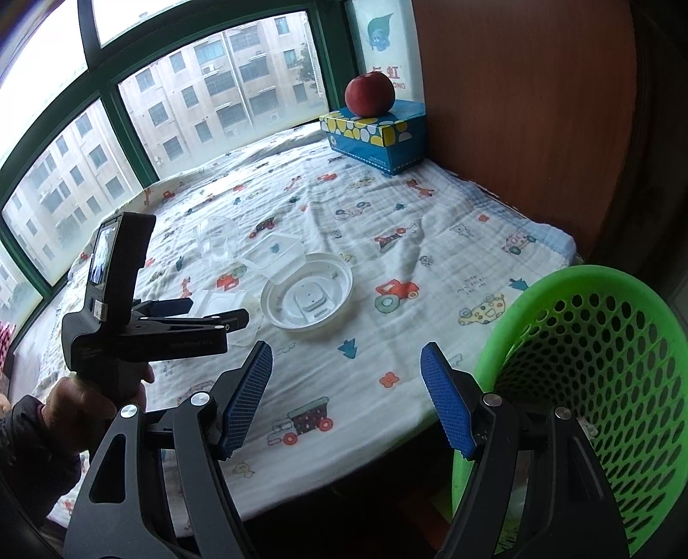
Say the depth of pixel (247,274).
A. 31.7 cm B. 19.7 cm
A. 31.7 cm
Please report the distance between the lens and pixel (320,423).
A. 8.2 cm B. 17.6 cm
B. 17.6 cm
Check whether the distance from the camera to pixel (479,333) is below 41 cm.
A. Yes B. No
A. Yes
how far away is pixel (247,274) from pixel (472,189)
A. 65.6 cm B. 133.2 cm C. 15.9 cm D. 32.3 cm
D. 32.3 cm
